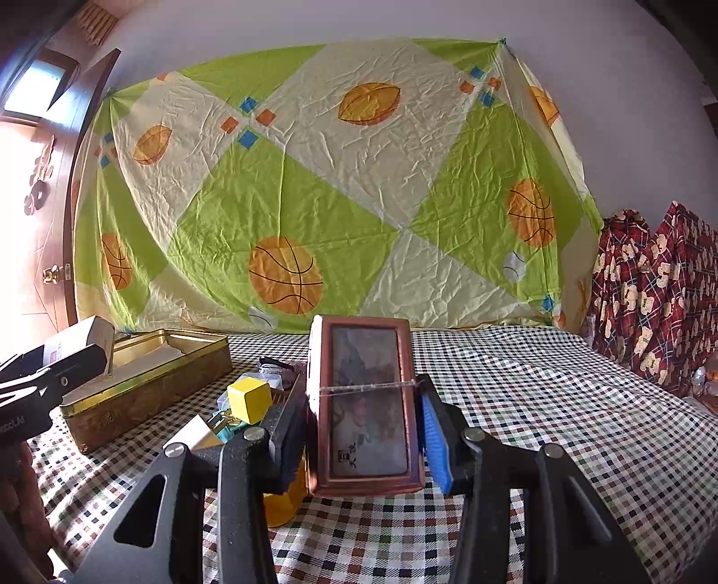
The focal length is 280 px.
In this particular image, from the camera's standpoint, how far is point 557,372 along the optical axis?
12.11 inches

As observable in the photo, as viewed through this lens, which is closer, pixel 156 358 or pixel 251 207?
pixel 156 358

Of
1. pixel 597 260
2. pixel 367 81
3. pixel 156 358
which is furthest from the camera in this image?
pixel 597 260

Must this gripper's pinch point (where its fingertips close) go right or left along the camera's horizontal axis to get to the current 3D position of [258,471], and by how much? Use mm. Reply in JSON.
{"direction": "left", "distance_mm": 29}

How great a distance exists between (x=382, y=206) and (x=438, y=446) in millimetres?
501

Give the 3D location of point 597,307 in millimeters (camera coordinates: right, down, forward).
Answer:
(608, -6, 522)

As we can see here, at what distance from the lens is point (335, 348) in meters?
0.11

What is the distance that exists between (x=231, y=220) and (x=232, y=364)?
300 millimetres

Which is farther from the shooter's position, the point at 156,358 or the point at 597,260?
the point at 597,260

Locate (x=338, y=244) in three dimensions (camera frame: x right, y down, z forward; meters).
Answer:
(-0.047, -0.126, 0.524)

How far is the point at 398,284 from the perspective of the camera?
1.769 ft

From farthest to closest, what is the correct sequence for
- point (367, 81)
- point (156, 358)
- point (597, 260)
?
point (597, 260), point (367, 81), point (156, 358)

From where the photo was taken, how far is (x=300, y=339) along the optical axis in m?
0.54

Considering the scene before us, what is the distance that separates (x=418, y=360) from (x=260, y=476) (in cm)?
37.6

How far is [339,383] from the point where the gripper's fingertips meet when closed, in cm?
3.2

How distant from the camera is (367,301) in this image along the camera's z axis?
0.55 metres

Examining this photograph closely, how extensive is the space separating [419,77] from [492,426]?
2.276 ft

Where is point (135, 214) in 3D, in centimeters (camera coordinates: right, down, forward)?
(-59.2, -24.8, 50.7)

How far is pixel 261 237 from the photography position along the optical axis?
1.701 feet

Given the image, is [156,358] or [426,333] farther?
[426,333]

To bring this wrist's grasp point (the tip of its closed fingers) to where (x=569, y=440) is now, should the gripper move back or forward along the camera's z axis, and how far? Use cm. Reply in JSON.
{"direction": "forward", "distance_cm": 4.7}

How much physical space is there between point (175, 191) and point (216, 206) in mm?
133

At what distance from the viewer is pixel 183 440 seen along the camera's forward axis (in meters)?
0.17

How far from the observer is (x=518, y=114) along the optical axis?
470mm

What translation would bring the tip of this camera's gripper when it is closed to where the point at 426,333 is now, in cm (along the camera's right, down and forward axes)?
(12.9, 1.2, 41.5)

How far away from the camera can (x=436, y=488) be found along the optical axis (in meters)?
0.16

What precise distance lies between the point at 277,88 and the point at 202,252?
416 millimetres
